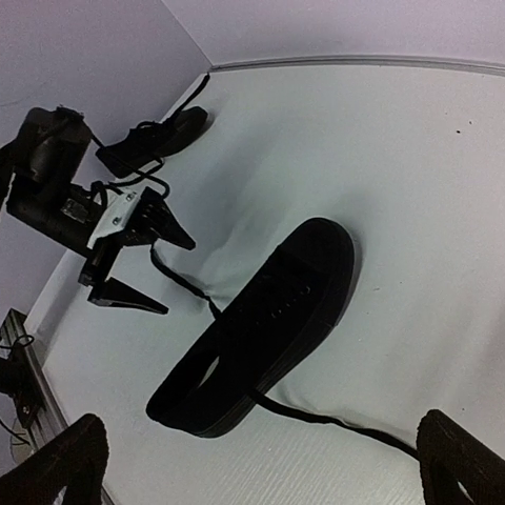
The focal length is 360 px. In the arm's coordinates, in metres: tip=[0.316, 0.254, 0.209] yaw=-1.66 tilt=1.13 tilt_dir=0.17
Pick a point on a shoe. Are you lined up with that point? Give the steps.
Shoe: pixel (289, 305)
Going straight down, the gripper lands at: (392, 448)
Error right in the picture ≈ -0.068 m
Error up in the picture ≈ 0.129 m
Picture right, in the arm's axes = (cos(yaw), sin(yaw)) = (cos(-1.66), sin(-1.66)) = (-0.089, -0.996)
Picture up, in the arm's axes = (-sin(yaw), cos(yaw)) = (0.996, -0.089)
Move = error right · picture right + error up · picture up = -0.068 · (-0.089, -0.996) + 0.129 · (0.996, -0.089) = (0.135, 0.056) m
Goal = tip + move = (0.316, 0.254) + (0.135, 0.056) = (0.451, 0.310) m
Length of the move = √(0.135² + 0.056²) = 0.146 m
Lined up (within 0.02 m)? 0.146 ≥ 0.02, so no
